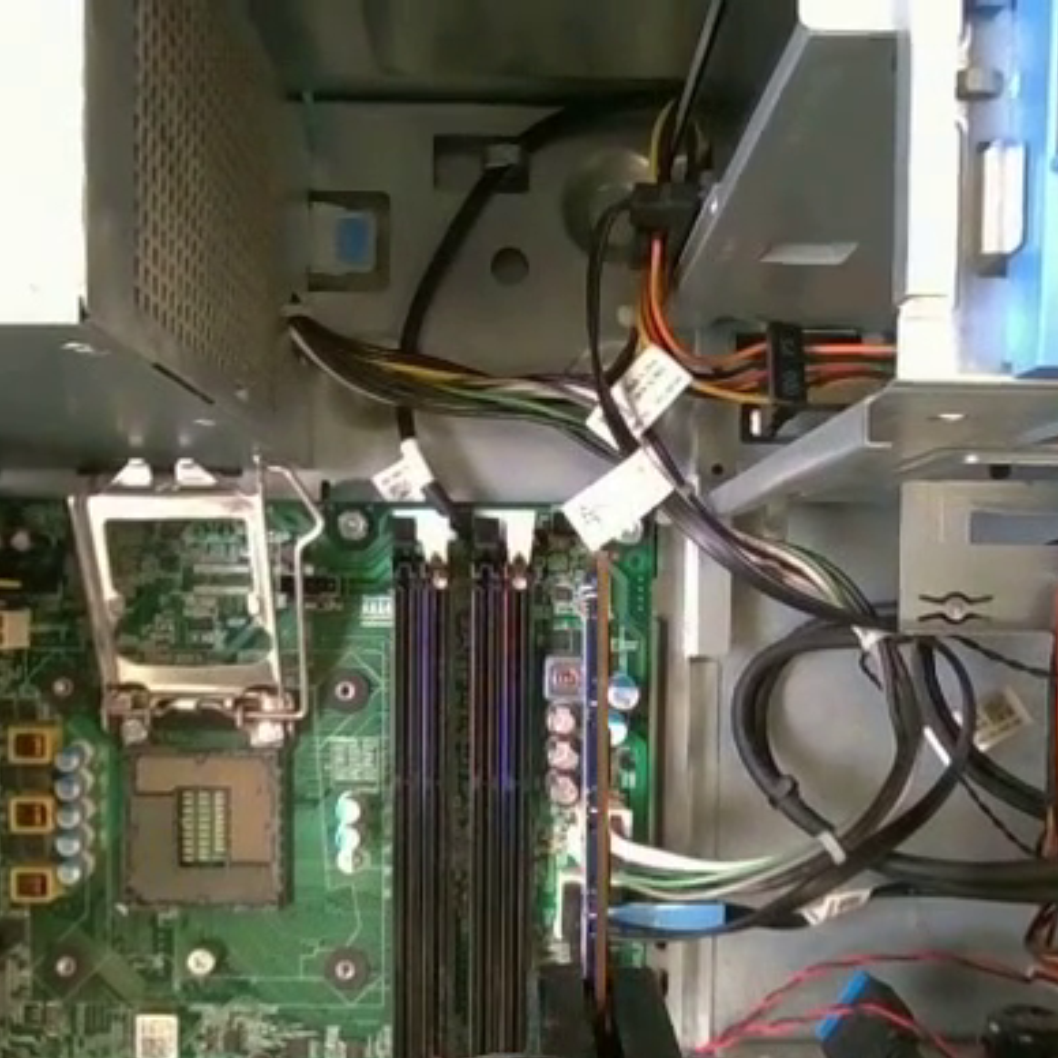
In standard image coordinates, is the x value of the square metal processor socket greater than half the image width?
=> No
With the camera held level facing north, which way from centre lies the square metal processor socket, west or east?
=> West
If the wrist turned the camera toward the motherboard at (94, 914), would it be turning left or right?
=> Left
